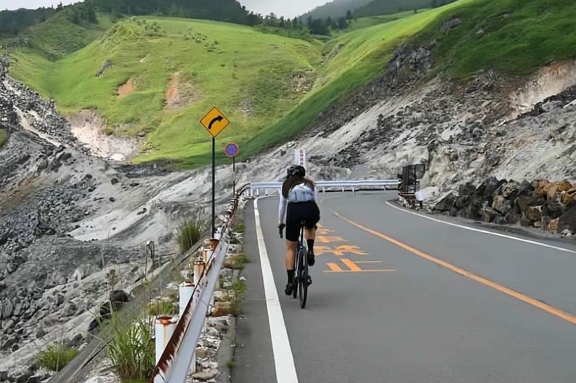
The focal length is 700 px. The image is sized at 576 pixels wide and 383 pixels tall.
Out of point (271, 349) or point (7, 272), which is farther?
point (7, 272)

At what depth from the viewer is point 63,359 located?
8363mm

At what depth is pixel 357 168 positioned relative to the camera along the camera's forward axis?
171ft

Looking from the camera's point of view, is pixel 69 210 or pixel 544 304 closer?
pixel 544 304

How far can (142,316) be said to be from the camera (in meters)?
7.61

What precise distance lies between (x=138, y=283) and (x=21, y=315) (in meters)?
7.95

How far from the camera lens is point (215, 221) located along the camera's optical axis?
22.7 m

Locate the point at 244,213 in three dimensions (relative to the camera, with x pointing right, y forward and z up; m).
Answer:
(-1.73, 27.90, -0.88)

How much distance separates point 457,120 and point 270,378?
48237mm

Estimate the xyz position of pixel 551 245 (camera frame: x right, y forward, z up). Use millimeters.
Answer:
(5795, 15317, -1182)

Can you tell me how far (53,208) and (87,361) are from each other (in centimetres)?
4248

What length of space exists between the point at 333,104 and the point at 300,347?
222 ft

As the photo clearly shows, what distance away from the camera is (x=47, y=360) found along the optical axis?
27.4 ft

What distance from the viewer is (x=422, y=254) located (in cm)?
1438

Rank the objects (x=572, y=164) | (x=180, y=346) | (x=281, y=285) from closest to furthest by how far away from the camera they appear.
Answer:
(x=180, y=346) < (x=281, y=285) < (x=572, y=164)

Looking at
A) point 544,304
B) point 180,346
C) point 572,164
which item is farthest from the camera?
point 572,164

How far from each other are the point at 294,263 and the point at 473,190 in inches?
648

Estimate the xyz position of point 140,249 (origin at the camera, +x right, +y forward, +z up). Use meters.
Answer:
(-5.83, 27.56, -2.31)

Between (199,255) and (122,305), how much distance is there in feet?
8.96

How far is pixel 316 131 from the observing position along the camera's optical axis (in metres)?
66.3

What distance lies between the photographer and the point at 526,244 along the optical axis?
51.0 feet

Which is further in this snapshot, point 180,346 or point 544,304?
point 544,304

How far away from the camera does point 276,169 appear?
53426 millimetres
